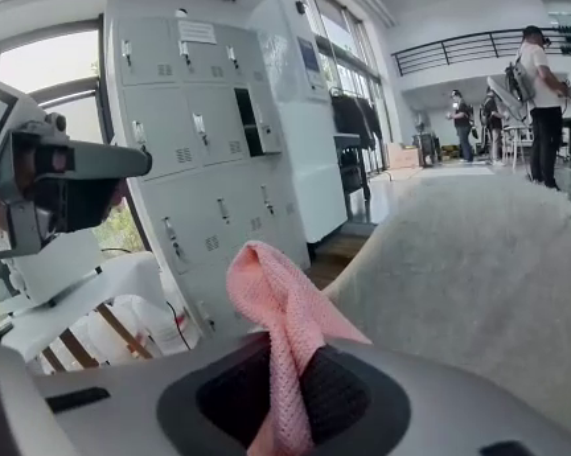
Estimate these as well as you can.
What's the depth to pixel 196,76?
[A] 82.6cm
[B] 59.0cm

A

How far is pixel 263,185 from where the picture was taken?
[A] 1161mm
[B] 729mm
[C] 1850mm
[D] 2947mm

A

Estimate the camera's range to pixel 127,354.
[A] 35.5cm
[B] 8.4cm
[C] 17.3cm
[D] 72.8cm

D

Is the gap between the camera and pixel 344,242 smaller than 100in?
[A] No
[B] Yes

B

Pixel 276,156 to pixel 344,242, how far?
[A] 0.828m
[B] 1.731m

A

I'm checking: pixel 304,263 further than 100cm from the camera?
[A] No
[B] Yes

B

